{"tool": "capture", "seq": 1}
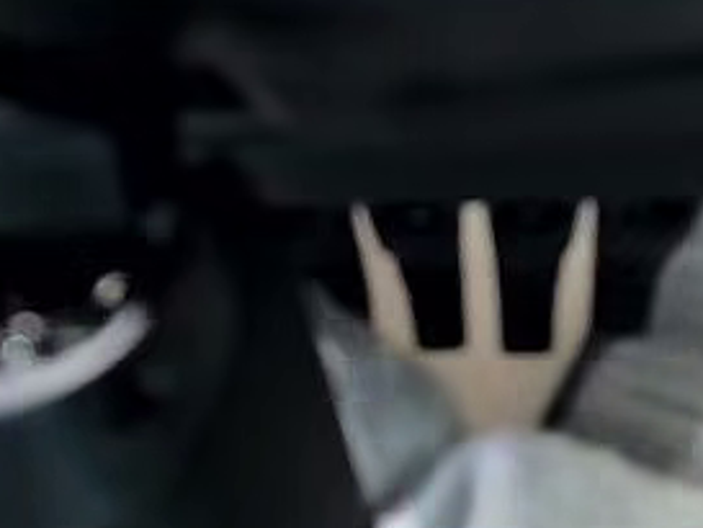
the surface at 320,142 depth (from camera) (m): 0.065
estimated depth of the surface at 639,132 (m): 0.062
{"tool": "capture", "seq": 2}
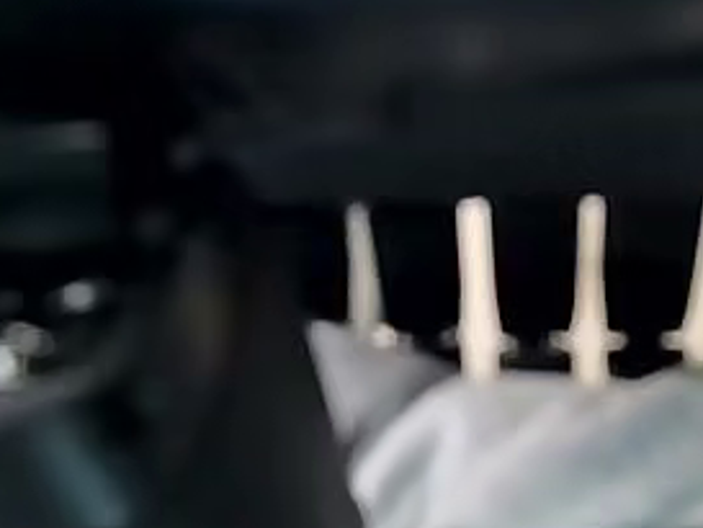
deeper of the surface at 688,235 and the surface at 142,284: surface at 688,235
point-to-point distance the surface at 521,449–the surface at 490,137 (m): 0.065
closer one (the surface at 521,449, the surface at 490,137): surface at 490,137
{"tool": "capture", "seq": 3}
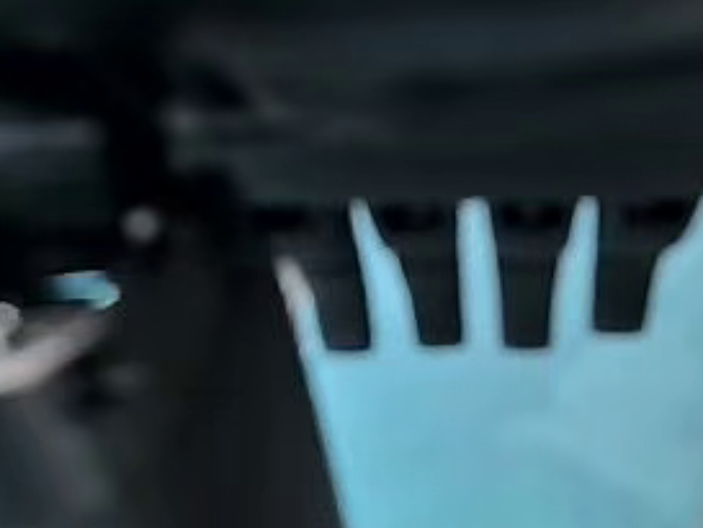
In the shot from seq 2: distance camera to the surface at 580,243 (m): 0.119
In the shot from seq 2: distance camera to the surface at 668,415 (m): 0.109
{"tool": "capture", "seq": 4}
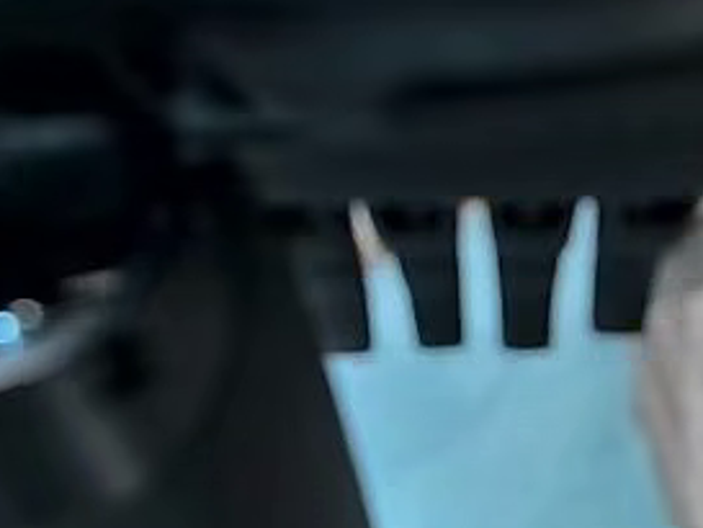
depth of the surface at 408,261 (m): 0.113
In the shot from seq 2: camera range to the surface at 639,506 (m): 0.104
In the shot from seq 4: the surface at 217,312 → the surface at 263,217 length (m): 0.012
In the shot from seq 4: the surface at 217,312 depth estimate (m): 0.065
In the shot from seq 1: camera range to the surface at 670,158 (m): 0.066
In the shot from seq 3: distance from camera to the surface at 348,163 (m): 0.070
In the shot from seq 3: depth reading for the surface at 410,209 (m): 0.101
